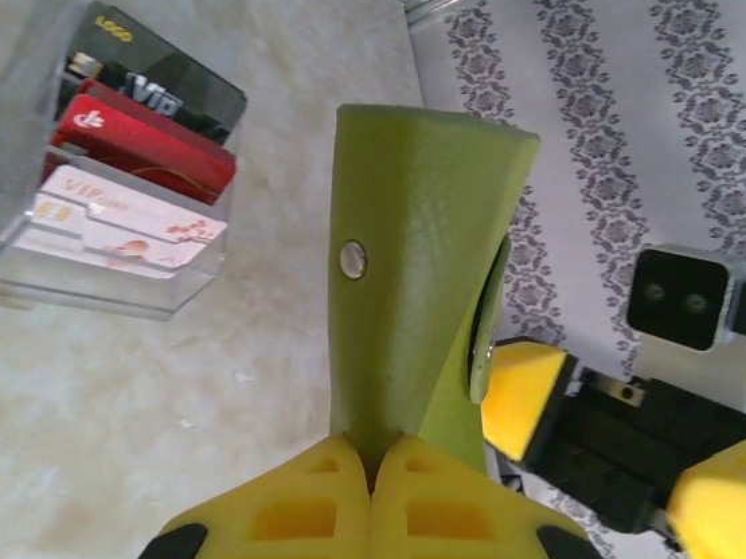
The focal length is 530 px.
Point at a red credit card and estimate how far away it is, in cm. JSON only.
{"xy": [104, 124], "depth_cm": 23.3}
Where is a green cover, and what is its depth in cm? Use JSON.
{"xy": [426, 180], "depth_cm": 7.8}
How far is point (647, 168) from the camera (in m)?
0.687
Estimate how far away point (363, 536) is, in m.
0.063
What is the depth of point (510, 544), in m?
0.061
